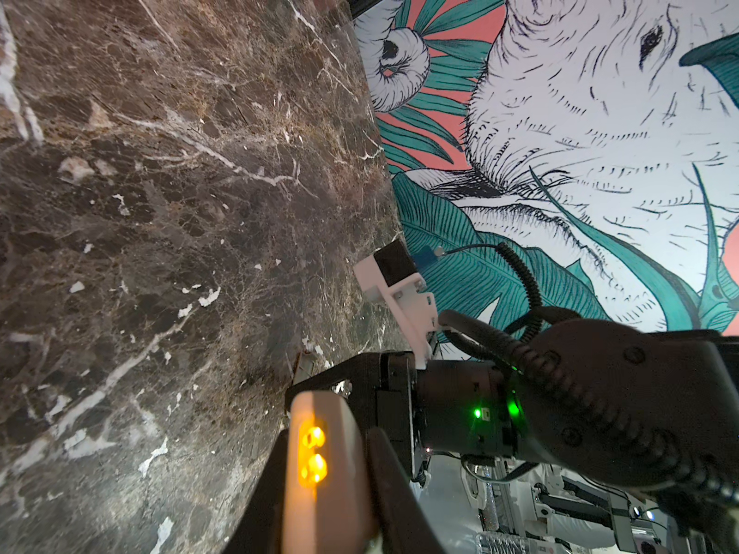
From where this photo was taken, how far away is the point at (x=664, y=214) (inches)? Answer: 24.7 in.
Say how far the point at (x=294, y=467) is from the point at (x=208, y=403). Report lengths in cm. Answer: 16.0 cm.
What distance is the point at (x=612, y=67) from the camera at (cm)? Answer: 60.6 cm.
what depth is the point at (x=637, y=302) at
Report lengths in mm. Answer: 671 mm.
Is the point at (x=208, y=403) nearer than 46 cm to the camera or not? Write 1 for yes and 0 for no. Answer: 1
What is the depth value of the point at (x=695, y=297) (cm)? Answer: 64.2 cm.
